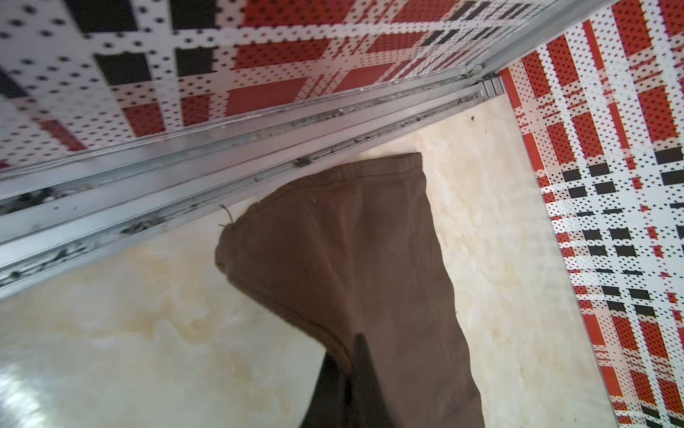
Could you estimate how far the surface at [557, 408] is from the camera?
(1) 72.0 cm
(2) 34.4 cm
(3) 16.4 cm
2
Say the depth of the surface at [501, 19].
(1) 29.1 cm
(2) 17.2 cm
1
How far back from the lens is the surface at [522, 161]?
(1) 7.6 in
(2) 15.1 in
2
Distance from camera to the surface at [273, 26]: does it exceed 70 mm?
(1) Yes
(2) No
1
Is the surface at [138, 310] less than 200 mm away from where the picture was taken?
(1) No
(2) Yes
2
